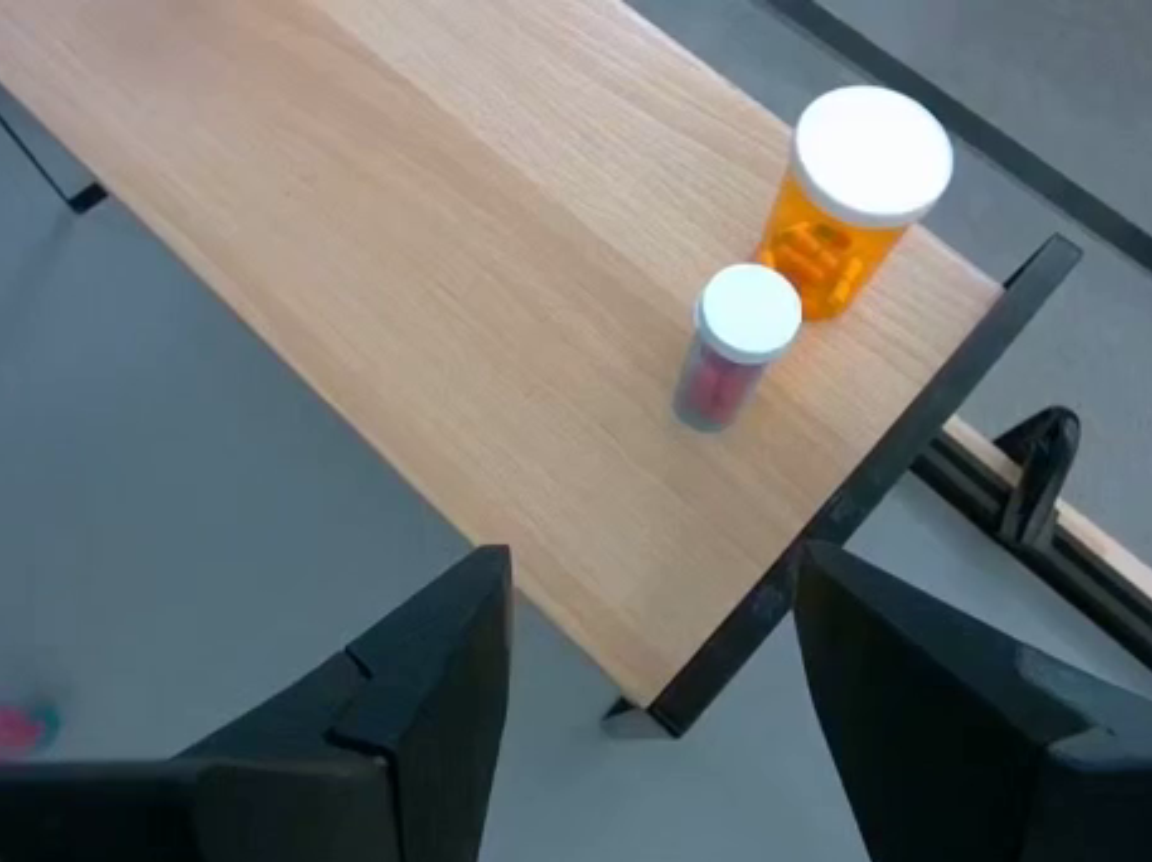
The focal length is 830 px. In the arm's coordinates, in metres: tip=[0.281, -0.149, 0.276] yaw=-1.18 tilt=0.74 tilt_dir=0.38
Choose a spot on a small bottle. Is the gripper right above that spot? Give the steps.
Small bottle: at (747, 306)
Going straight down, the gripper lands at: (622, 691)
Gap right in the image ≈ 0.030 m
Gap up in the image ≈ 0.091 m
Image right, in the arm's axes = (cos(yaw), sin(yaw)) = (cos(-1.18), sin(-1.18)) = (0.381, -0.925)
Image up, in the arm's axes = (-sin(yaw), cos(yaw)) = (0.925, 0.381)
Move = gap right × image right + gap up × image up = 0.030 × (0.381, -0.925) + 0.091 × (0.925, 0.381) = (0.096, 0.007) m
New position = tip + move = (0.281, -0.149) + (0.096, 0.007) = (0.377, -0.142) m
Length of the move = √(0.096² + 0.007²) = 0.096 m
Lined up (within 0.02 m)? 0.096 ≥ 0.02, so no
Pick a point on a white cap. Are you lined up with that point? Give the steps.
White cap: at (870, 149)
Going straight down, the gripper lands at: (622, 691)
Gap right in the image ≈ 0.066 m
Gap up in the image ≈ 0.138 m
Image right, in the arm's axes = (cos(yaw), sin(yaw)) = (cos(-1.18), sin(-1.18)) = (0.381, -0.925)
Image up, in the arm's axes = (-sin(yaw), cos(yaw)) = (0.925, 0.381)
Move = gap right × image right + gap up × image up = 0.066 × (0.381, -0.925) + 0.138 × (0.925, 0.381) = (0.153, -0.008) m
New position = tip + move = (0.281, -0.149) + (0.153, -0.008) = (0.434, -0.157) m
Length of the move = √(0.153² + (-0.008)²) = 0.153 m
Lined up (within 0.02 m)? 0.153 ≥ 0.02, so no
